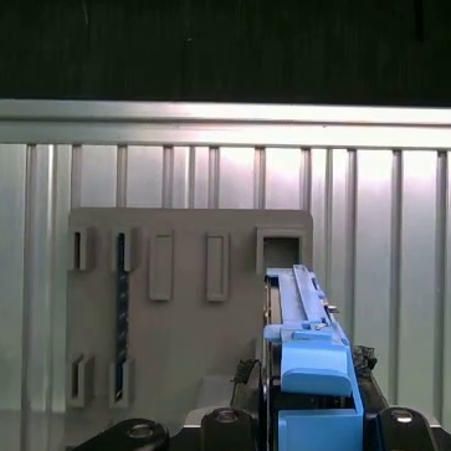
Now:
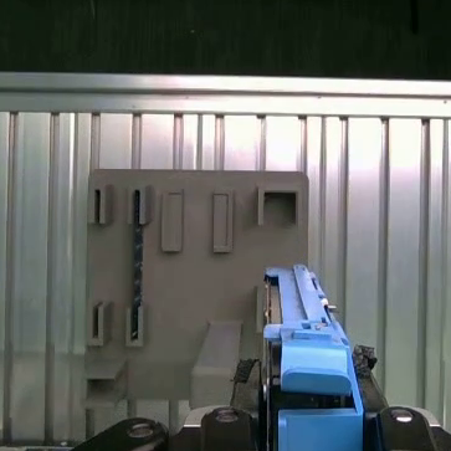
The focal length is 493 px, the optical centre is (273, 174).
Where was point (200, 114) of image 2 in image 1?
[192, 146]
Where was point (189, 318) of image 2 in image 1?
[180, 374]
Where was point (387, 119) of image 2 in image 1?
[399, 151]
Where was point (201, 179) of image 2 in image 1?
[194, 219]
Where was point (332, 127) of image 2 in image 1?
[338, 160]
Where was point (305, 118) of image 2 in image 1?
[308, 150]
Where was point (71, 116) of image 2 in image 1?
[49, 148]
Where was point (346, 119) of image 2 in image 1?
[354, 151]
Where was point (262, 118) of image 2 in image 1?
[261, 150]
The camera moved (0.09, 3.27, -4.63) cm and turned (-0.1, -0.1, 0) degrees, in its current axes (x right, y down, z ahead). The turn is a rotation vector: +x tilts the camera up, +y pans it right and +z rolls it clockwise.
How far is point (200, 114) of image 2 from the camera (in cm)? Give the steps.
Same point in image 1: (192, 146)
Lens distortion: small
Without the rotation = (192, 146) rotated by (0.1, 0.1, 0) degrees = (193, 145)
Shift in y = 145 - 114 = 31 px
Pixels from centre = 145 - 174 = -29 px
Depth = (focal length · move down - pixels from centre · move ahead) / shift = (493 · 3.27 - (-29) · (-4.63)) / 31 = (1612.11 - 134.27) / 31 = 1477.84 / 31 = 47.7 cm
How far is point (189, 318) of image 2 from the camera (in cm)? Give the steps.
Same point in image 1: (180, 374)
Lens distortion: small
Without the rotation = (180, 374) rotated by (0.1, 0.1, 0) degrees = (181, 373)
Shift in y = 373 - 318 = 55 px
Pixels from centre = 373 - 174 = 199 px
Depth = (focal length · move down - pixels from centre · move ahead) / shift = (493 · 3.27 - 199 · (-4.63)) / 55 = (1612.11 - (-921.37)) / 55 = 2533.48 / 55 = 46.1 cm
